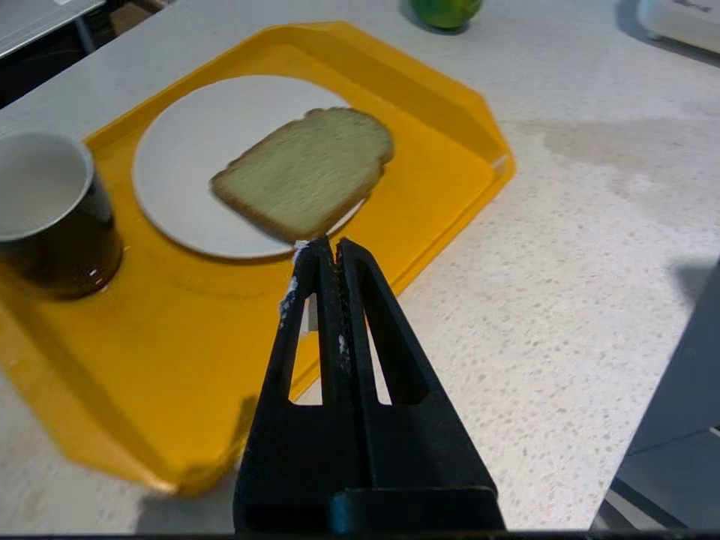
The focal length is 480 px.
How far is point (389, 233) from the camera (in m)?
0.39
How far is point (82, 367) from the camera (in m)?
0.34
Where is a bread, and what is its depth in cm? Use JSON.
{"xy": [306, 173], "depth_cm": 38.4}
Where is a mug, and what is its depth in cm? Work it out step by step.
Pixel: (29, 207)
Opposite edges: (1, 137), (66, 297)
Size in the image = √((66 − 1)² + (297 − 137)²) = 173 px
Physical size ≈ 11.9 cm
Distance = focal length × physical size ÷ size in the image = 480 × 11.9 ÷ 173 = 33.0 cm
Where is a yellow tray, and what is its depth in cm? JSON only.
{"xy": [133, 362], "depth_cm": 34.1}
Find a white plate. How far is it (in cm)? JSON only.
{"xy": [216, 122], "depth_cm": 44.6}
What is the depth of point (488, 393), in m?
0.32
